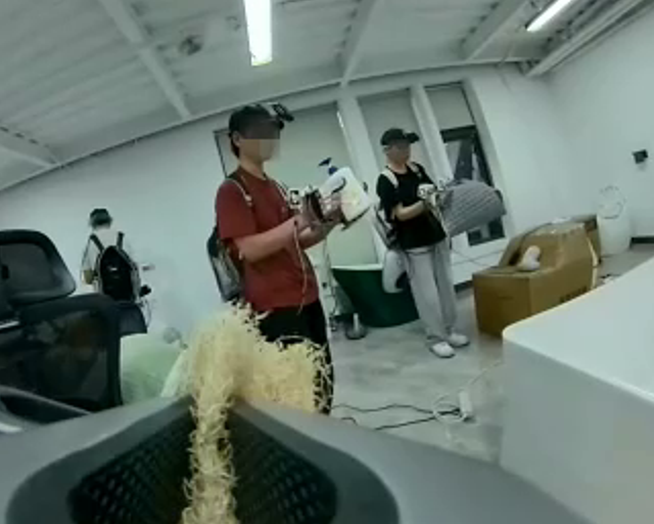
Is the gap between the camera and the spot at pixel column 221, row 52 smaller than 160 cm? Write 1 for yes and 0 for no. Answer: 0
